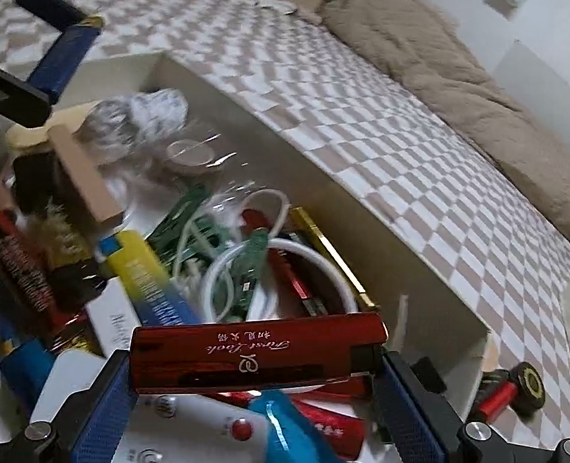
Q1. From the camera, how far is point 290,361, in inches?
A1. 4.0

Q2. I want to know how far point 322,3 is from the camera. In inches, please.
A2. 43.3

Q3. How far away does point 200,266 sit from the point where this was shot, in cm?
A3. 18.2

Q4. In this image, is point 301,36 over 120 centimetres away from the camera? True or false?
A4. false

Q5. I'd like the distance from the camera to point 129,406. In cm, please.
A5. 9.5

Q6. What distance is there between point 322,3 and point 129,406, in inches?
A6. 52.0

